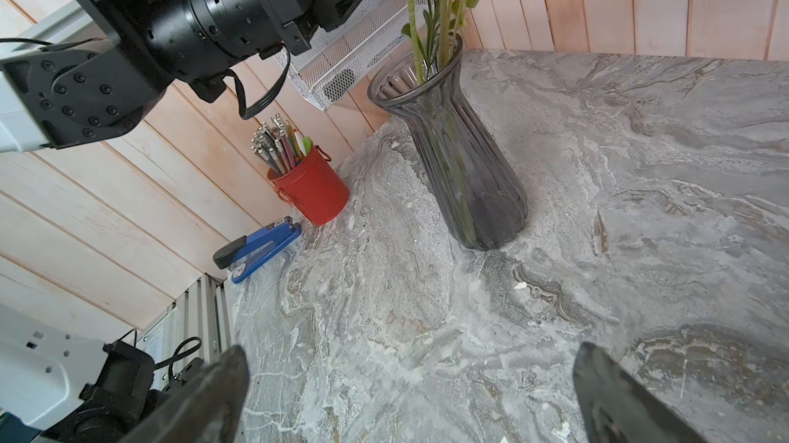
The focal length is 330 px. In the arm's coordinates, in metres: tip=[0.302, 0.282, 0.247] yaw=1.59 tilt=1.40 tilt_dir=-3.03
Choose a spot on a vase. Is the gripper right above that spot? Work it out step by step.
Vase: at (473, 180)
Going straight down, the gripper lands: below the image
Offset right in the image ≈ -0.002 m
Offset up in the image ≈ 0.235 m
Image right, in the arm's axes = (cos(yaw), sin(yaw)) = (cos(1.59), sin(1.59)) = (-0.019, 1.000)
Image up, in the arm's axes = (-sin(yaw), cos(yaw)) = (-1.000, -0.019)
Move = offset right * image right + offset up * image up = -0.002 * (-0.019, 1.000) + 0.235 * (-1.000, -0.019) = (-0.235, -0.006) m
Goal = tip + move = (0.302, 0.282) + (-0.235, -0.006) = (0.067, 0.276) m
Distance to move = sqrt((-0.235)^2 + (-0.006)^2) = 0.235 m
Lined up (within 0.02 m)? 0.235 >= 0.02, so no
